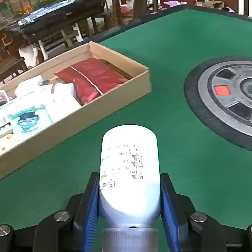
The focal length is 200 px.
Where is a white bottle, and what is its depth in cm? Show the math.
Position in the image: (128, 158)
Edges: (99, 197), (160, 198)
Size in pixels = sqrt((160 - 99)^2 + (198 - 197)^2) = 61 px
True size: about 3.1 cm
Distance = focal length * true size / size in pixels = 200 * 3.1 / 61 = 10.2 cm
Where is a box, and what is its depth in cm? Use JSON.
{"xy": [65, 130], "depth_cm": 23.1}
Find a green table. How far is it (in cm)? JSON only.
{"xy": [195, 179], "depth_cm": 17.7}
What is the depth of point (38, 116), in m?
0.25
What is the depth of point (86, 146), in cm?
23.2
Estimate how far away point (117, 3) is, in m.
0.72
